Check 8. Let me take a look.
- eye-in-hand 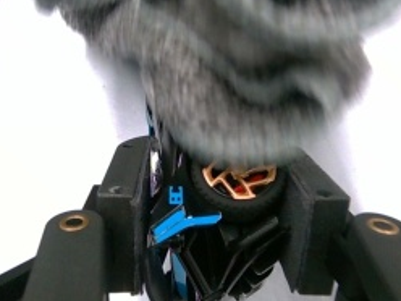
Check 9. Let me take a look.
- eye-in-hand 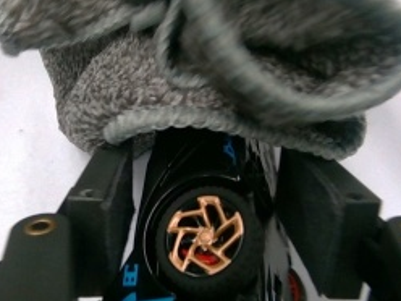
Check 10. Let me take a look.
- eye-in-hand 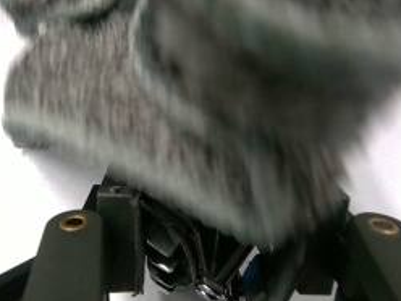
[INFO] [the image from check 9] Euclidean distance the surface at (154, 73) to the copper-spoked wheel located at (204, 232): 0.043 meters
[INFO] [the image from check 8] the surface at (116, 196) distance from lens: 0.069 meters
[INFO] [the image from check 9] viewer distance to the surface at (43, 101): 0.171 meters
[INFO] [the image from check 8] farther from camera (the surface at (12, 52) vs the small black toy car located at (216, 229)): the surface at (12, 52)
